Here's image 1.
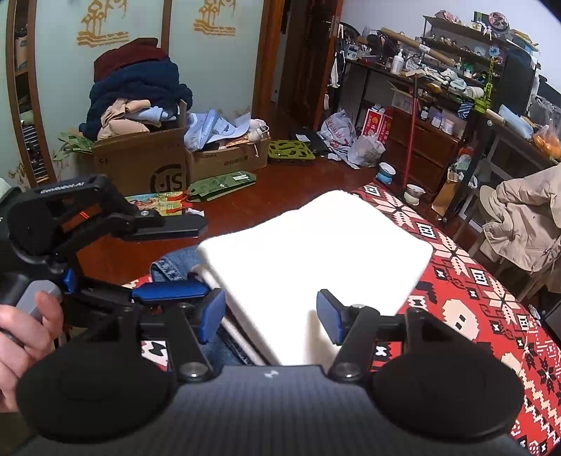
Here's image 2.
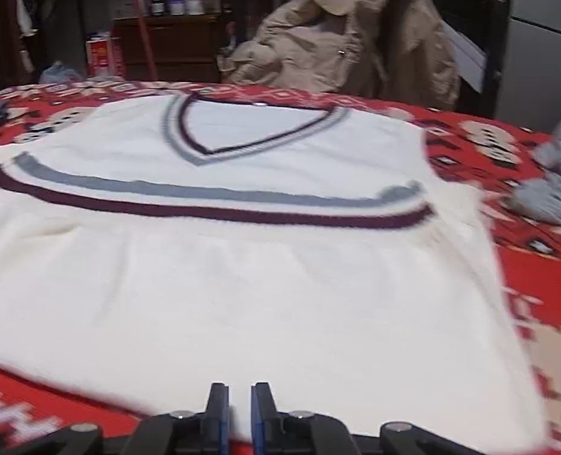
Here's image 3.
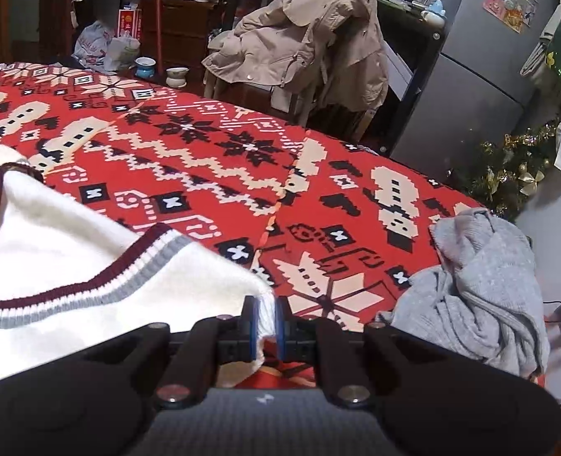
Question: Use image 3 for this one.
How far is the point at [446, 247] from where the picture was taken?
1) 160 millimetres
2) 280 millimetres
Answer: 2)

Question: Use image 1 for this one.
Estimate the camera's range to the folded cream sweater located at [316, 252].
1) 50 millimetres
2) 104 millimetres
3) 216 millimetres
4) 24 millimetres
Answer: 3)

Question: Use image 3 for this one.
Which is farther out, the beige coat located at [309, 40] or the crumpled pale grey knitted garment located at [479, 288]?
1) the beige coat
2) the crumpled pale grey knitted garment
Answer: 1)

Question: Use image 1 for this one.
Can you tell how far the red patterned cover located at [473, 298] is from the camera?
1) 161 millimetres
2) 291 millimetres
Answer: 2)

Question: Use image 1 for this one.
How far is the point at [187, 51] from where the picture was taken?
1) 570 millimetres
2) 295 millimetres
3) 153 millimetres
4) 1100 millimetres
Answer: 4)

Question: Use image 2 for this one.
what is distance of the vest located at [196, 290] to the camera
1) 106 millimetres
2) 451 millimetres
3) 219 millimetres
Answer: 3)

